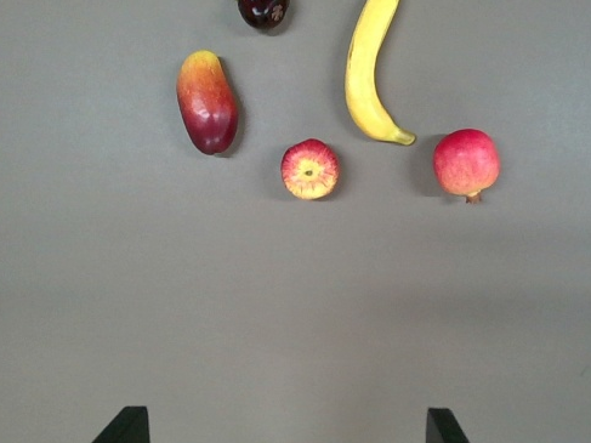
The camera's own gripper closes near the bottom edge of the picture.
Would the hand remain short of the apple located at <308, 164> following a 80 centimetres forward move along its axis? -> No.
Would the hand remain short of the pomegranate located at <465, 153> following a 50 centimetres forward move along its axis? -> No.
Give me the side offset to the pomegranate located at <465, 153>, measured from the fingertips. Roughly is fine. Don't use digits. -> Right eighteen centimetres.
Find the gripper displacement, left-right and up-down in the camera view, that aligns it with the apple located at <308, 164>. Roughly is fine. Don't use digits. -> Right zero centimetres; up thirteen centimetres.
